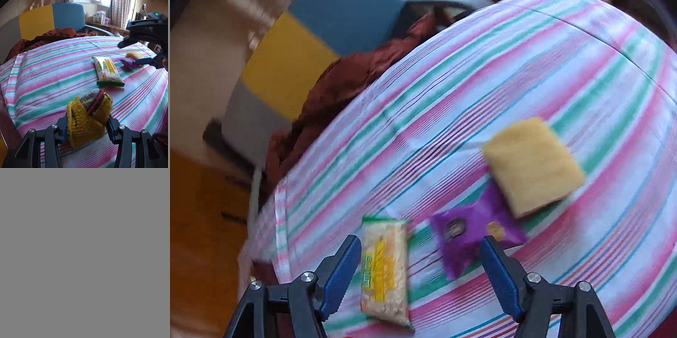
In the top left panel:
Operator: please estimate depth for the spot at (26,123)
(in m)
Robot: Approx. 0.10 m
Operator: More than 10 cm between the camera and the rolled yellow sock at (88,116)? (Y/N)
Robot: N
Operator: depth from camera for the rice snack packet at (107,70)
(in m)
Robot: Approx. 0.17 m
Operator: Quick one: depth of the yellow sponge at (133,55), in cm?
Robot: Approx. 22 cm
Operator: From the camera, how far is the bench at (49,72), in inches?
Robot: Approx. 7 in
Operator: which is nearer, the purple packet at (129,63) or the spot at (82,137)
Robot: The spot at (82,137)
